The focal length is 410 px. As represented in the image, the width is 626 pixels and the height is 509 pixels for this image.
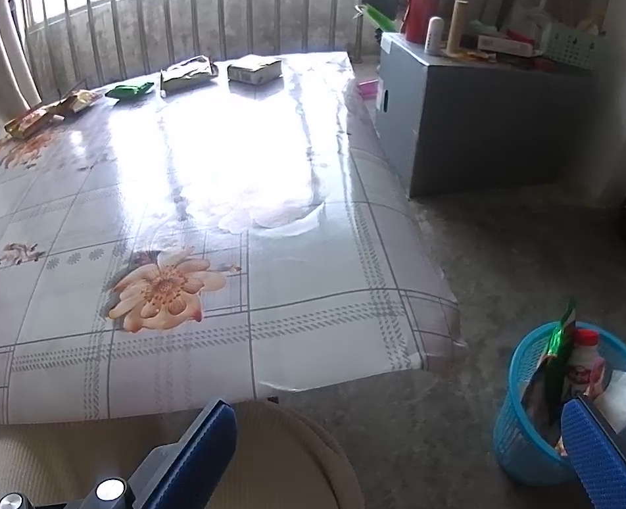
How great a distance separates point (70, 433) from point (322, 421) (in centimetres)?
50.1

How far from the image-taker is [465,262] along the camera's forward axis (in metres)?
0.91

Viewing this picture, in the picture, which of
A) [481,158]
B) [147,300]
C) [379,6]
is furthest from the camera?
[379,6]

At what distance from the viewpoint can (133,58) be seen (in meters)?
1.93

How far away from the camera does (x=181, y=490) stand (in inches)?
2.95

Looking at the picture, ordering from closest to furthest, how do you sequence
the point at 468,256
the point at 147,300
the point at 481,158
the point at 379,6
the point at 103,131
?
the point at 147,300 < the point at 103,131 < the point at 468,256 < the point at 481,158 < the point at 379,6

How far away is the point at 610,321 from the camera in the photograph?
0.75 m

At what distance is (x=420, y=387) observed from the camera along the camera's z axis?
687 millimetres

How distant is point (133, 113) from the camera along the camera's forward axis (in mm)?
530

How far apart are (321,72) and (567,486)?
80.2 cm

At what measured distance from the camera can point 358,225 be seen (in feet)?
1.01

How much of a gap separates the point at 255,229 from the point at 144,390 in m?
0.15

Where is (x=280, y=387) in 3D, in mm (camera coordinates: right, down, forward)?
(-20, 73, 216)

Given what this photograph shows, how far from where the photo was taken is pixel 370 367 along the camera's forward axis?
0.22 m

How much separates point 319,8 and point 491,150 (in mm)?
1407

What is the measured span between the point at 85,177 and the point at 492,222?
0.96 meters

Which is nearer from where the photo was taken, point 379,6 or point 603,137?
point 603,137

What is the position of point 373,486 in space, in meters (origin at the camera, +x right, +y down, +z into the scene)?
(0.083, 0.369, 0.564)

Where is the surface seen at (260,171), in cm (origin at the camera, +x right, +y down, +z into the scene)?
(-5.1, -7.7, 37.6)

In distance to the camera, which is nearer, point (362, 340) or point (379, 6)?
point (362, 340)

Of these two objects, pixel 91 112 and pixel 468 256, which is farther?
pixel 468 256

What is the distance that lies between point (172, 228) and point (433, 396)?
553mm

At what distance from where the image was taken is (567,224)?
39.32 inches
